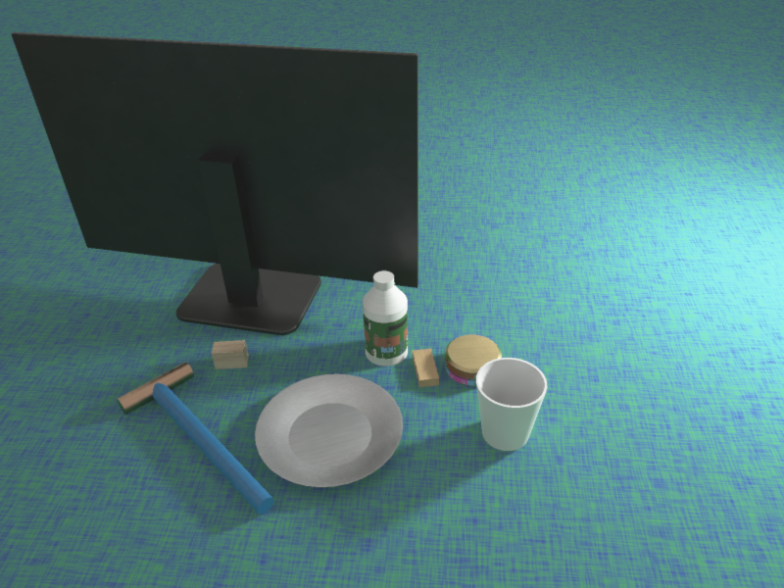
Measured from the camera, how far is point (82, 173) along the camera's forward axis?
1.107 meters

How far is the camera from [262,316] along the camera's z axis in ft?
3.736

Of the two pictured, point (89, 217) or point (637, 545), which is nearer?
point (637, 545)

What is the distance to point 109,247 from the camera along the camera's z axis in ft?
3.915

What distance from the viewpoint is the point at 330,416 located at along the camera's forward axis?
3.165 feet

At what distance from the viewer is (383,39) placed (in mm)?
2350

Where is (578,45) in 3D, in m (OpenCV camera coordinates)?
(0.622, -0.828, 2.251)

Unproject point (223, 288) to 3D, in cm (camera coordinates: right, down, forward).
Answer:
(-29.9, -1.0, 120.3)

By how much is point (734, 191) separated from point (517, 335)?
70.2 centimetres

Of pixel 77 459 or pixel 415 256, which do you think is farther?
pixel 415 256

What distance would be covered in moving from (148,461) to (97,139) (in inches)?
19.96

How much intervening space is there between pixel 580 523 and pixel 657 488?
0.119m

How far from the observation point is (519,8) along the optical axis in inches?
103.24

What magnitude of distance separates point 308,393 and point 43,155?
112.5 cm

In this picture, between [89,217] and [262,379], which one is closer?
[262,379]

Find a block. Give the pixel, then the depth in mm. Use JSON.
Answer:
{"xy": [425, 367], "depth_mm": 1022}

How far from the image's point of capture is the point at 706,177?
150.6 cm

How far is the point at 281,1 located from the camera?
9.141ft

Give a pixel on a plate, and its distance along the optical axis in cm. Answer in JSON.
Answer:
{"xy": [328, 430], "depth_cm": 94.3}
